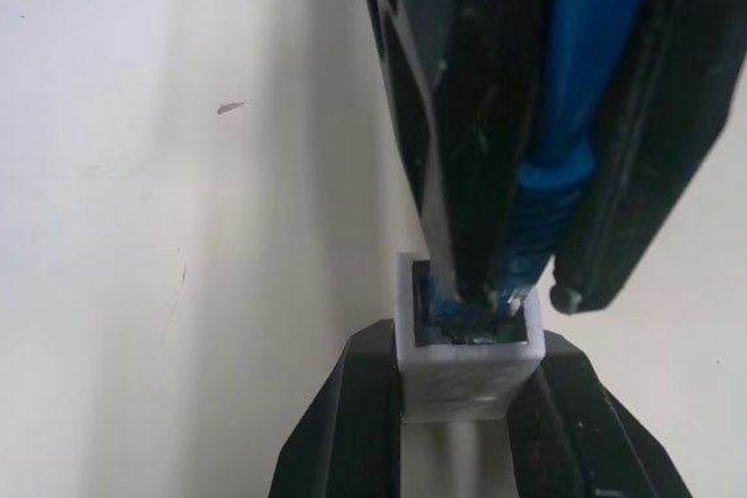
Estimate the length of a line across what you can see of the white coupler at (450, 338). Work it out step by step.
Physical size: about 2.1 cm
Edges: (395, 338), (544, 338)
Size in the image = 544 - 395 = 149 px
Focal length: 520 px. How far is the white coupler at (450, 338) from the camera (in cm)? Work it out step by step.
Depth = focal length * physical size / size in the image = 520 * 2.1 / 149 = 7.3 cm
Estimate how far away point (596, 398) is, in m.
0.068
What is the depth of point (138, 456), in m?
0.095
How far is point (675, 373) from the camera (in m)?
0.101
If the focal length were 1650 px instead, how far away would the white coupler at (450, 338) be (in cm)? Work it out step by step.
Depth = focal length * physical size / size in the image = 1650 * 2.1 / 149 = 23.3 cm
